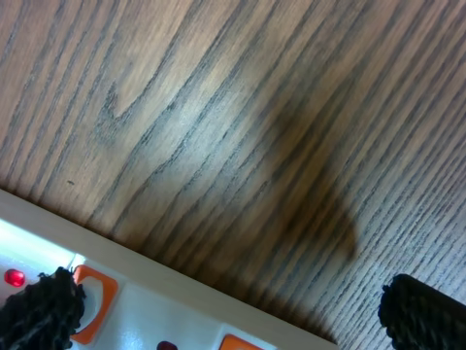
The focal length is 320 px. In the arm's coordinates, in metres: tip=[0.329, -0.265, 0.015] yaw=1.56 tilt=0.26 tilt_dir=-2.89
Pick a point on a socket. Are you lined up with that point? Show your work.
Socket: pixel (153, 293)
Going straight down, the gripper lands at: (242, 255)
Offset right in the image ≈ -0.028 m
Offset up in the image ≈ -0.005 m
Image right, in the arm's axes = (cos(yaw), sin(yaw)) = (cos(1.56), sin(1.56)) = (0.011, 1.000)
Image up, in the arm's axes = (-sin(yaw), cos(yaw)) = (-1.000, 0.011)
Move = offset right × image right + offset up × image up = -0.028 × (0.011, 1.000) + (-0.005) × (-1.000, 0.011) = (0.005, -0.028) m
Target = tip + move = (0.329, -0.265) + (0.005, -0.028) = (0.334, -0.293) m
Length of the move = √(0.005² + (-0.028)²) = 0.028 m
Lined up (within 0.02 m)? 0.028 ≥ 0.02, so no
